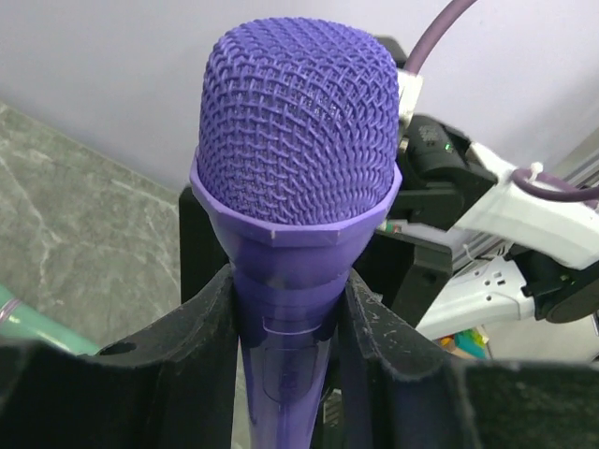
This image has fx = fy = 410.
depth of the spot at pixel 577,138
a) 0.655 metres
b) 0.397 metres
a
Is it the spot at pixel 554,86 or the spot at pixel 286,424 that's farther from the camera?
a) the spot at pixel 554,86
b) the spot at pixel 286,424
a
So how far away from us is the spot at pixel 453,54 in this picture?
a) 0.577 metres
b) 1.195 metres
a
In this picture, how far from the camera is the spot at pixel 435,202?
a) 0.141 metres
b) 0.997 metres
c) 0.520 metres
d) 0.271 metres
d
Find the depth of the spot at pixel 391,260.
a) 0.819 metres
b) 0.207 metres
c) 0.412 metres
b
